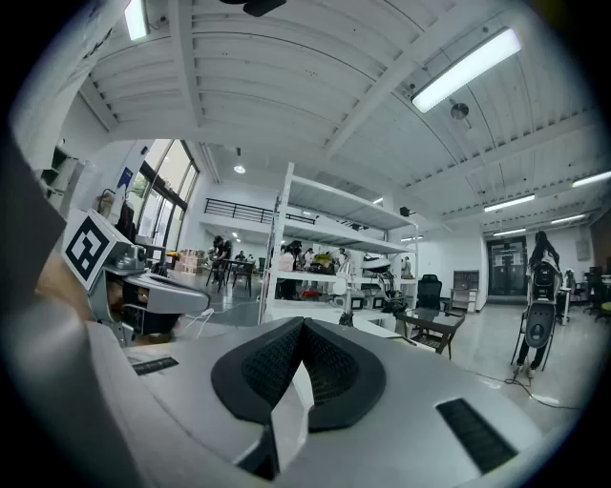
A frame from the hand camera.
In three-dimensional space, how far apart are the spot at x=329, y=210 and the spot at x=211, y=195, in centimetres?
roughly 671.6 cm

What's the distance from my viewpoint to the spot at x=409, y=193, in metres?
Looks like 2.445 m.

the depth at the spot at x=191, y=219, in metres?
Maybe 5.130 m.

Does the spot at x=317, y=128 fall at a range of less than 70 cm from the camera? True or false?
false

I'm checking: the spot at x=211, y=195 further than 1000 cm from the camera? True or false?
false

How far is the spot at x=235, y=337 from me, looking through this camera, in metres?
Roughly 0.067 m.

